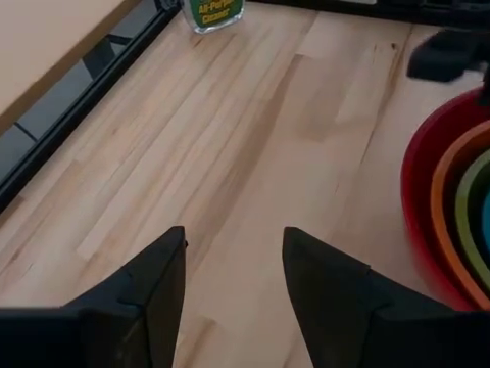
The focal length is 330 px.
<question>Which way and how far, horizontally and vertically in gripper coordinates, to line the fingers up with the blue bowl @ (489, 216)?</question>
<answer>right: 7.8 in / down: 1.9 in</answer>
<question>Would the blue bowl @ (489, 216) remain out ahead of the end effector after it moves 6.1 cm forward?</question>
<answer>yes</answer>
